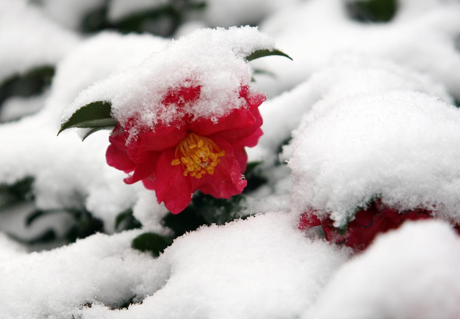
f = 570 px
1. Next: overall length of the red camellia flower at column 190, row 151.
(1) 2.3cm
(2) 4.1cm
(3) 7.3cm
3
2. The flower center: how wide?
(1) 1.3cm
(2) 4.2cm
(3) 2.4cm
3
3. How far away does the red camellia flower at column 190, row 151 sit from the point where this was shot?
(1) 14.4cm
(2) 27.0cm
2
